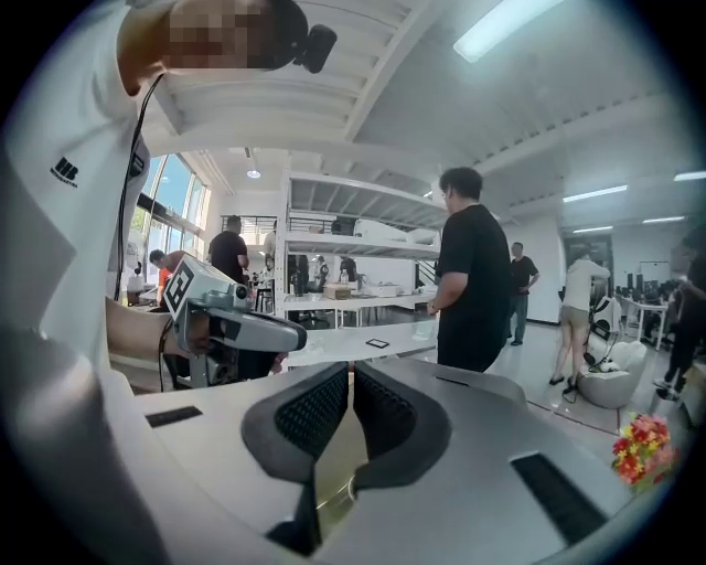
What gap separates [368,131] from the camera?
1.66m

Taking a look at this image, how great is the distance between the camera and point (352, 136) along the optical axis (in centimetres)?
162.0

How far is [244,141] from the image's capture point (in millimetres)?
1488

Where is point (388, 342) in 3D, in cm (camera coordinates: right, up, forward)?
(34.4, -56.0, 140.9)

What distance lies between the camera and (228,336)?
0.15 meters

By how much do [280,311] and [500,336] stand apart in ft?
4.03

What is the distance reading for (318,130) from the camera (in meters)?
1.57

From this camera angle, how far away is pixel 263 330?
152 mm

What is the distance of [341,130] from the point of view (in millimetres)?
1643

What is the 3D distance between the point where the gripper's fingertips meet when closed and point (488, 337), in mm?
923

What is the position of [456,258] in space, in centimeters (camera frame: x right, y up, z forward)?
(49.7, 10.0, 70.0)

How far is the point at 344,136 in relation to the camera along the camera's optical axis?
164.0cm

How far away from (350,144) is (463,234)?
6.341 ft

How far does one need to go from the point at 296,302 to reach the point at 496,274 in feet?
3.65

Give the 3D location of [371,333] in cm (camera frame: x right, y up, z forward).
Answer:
(21.4, -55.1, 164.3)

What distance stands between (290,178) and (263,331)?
115.8 cm

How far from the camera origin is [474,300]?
0.69 meters

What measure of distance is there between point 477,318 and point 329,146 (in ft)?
7.64

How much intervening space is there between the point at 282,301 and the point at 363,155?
2.26 metres
